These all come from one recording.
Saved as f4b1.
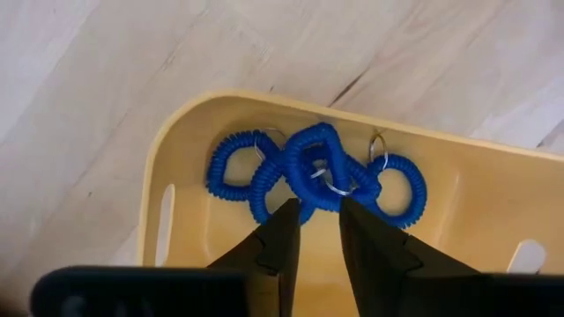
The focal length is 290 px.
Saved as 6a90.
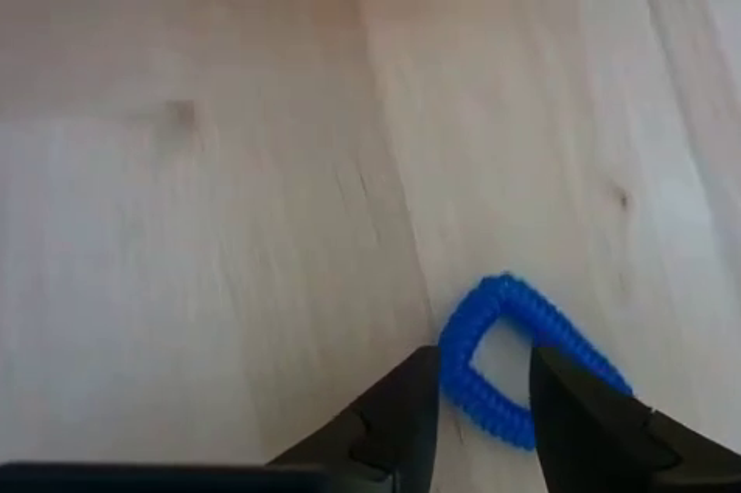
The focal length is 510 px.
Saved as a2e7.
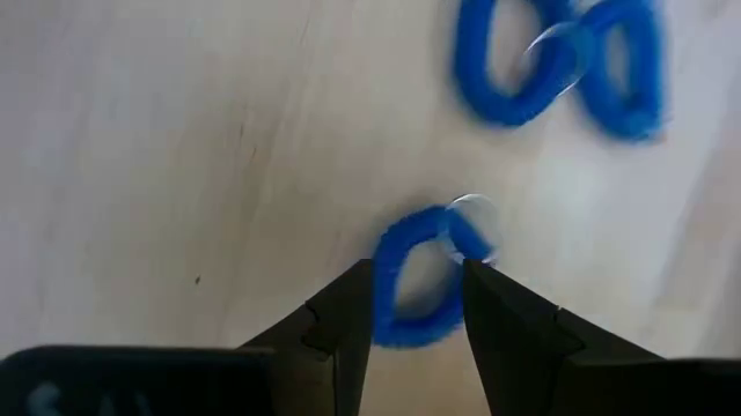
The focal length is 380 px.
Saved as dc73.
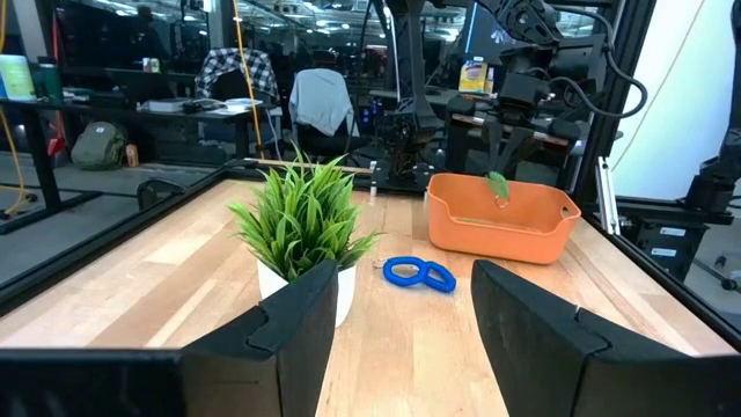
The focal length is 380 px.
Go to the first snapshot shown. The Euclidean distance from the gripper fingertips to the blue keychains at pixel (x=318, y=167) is 7.7 cm.
